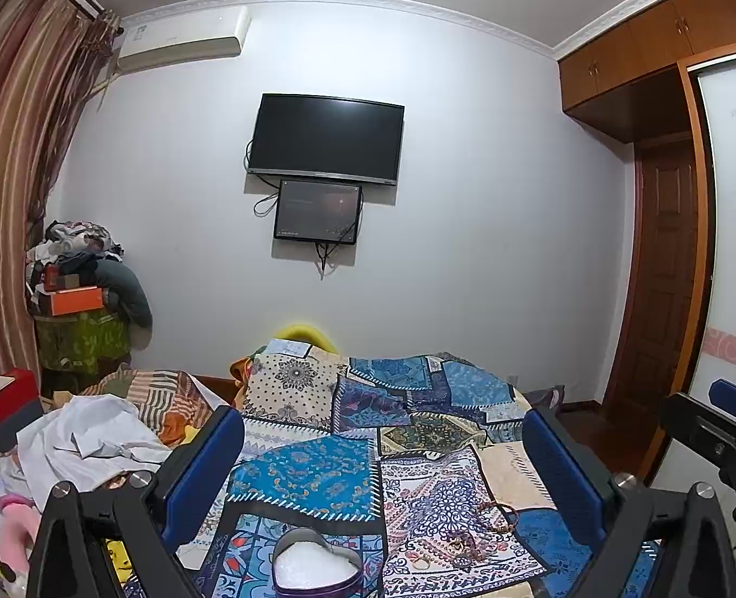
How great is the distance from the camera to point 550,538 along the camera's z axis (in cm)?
26.7

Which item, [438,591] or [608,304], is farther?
[608,304]

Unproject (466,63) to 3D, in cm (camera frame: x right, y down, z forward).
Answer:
(56.5, -141.3, 155.0)

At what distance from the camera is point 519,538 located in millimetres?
289

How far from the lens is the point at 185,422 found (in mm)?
882

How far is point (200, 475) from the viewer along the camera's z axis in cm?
7.6

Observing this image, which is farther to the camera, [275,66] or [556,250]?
[556,250]

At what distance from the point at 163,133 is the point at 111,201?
488 millimetres

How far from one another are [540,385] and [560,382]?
177 millimetres

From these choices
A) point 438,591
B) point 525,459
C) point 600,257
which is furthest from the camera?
point 600,257

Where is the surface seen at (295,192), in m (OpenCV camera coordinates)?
(-0.348, -0.506, 1.499)

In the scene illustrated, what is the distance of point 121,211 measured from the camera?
1.45 meters

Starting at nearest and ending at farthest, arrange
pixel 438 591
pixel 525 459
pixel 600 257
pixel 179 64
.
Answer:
pixel 438 591 < pixel 525 459 < pixel 179 64 < pixel 600 257

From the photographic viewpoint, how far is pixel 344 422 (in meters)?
0.76

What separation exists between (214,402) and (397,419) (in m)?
0.68

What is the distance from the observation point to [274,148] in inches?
57.36

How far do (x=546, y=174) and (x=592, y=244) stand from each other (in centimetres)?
56.9

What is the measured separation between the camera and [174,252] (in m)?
1.53

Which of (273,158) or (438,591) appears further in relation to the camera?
(273,158)

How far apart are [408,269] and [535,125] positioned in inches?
48.71

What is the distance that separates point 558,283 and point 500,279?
1.421 ft

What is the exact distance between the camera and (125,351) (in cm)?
144.2

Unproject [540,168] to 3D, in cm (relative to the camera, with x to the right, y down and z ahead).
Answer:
(102.1, -79.6, 169.3)
